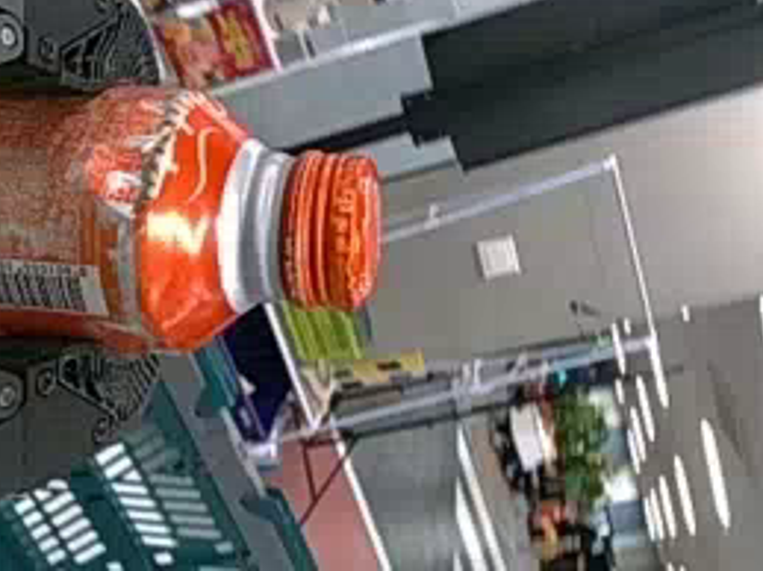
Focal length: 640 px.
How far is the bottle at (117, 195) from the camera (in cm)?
14.5
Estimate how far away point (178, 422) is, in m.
0.450
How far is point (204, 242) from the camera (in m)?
0.141
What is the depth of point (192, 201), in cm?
13.9
